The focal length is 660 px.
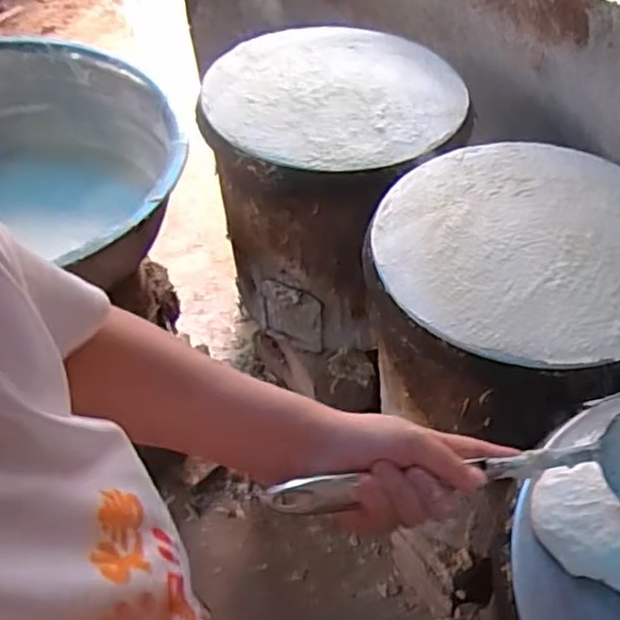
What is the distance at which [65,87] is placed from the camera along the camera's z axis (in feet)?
4.584

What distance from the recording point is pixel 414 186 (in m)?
0.826

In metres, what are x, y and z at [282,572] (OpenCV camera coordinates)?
(-0.048, 0.550, 1.397)

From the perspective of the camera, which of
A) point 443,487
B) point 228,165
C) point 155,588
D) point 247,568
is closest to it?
point 155,588

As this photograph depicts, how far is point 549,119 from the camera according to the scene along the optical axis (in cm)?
104.1

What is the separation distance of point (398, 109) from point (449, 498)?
66.8 cm

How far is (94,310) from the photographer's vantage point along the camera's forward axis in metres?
0.378

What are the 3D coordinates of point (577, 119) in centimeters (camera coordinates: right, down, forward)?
(43.0, -30.8, 100.3)

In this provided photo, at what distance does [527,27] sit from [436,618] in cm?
110.2

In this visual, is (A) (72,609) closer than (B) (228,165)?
Yes

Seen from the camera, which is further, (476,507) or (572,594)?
(476,507)

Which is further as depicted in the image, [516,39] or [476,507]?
[516,39]

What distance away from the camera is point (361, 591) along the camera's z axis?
1.354 meters

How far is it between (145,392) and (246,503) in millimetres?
1175

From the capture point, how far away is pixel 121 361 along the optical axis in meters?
0.427

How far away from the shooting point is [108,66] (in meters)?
1.332

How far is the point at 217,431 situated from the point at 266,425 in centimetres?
2.9

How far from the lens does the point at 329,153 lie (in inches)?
34.95

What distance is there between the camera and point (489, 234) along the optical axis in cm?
74.0

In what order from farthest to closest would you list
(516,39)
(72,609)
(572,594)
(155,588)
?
(516,39), (572,594), (155,588), (72,609)

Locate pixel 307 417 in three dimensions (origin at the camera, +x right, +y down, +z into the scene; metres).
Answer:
(0.001, 0.070, 0.432)

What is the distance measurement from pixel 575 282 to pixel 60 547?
561mm

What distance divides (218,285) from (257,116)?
116.9cm
